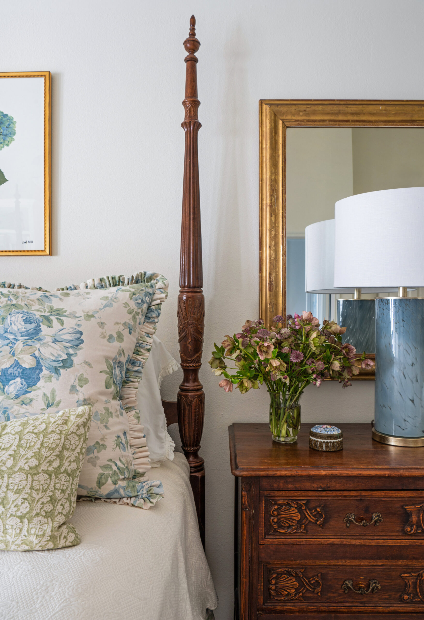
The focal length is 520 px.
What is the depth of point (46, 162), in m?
1.51
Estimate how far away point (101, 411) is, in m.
1.08
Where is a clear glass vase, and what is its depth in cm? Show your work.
Location: (284, 417)
Edge pixels: (281, 392), (287, 443)
Size in pixels = sqrt((287 - 281)**2 + (443 - 392)**2) = 51 px
Physical size ~ 12.4 cm
Distance = focal length * physical size / size in pixels = 520 * 12.4 / 51 = 126.4 cm
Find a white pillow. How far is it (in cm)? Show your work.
Location: (154, 403)
Edge pixels: (155, 336), (155, 466)
Size in pixels = 466 - 336 = 130 px
Physical size ~ 33.1 cm
Distance = focal length * physical size / size in pixels = 520 * 33.1 / 130 = 132.4 cm
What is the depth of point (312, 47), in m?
1.51
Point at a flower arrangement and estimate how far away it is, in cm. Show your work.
Location: (286, 362)
Edge pixels: (214, 371), (364, 354)
Size in pixels = sqrt((364 - 214)**2 + (371 - 354)**2) = 151 px
Physical size ~ 36.0 cm
Distance = focal length * physical size / size in pixels = 520 * 36.0 / 151 = 124.0 cm
